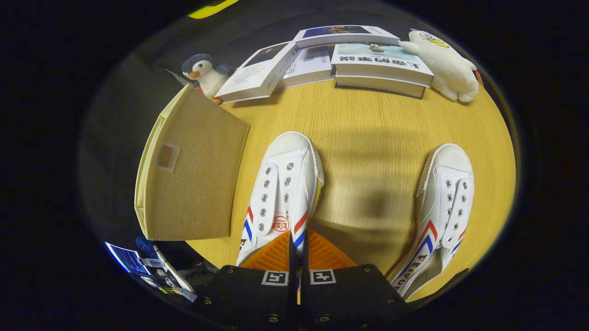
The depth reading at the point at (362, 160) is 203 millimeters.
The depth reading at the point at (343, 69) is 186 millimeters.
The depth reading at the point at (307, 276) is 67 millimeters.
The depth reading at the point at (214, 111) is 214 millimeters.
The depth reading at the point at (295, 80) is 273 millimeters.
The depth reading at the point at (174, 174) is 157 millimeters.
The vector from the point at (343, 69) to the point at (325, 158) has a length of 177 millimeters.
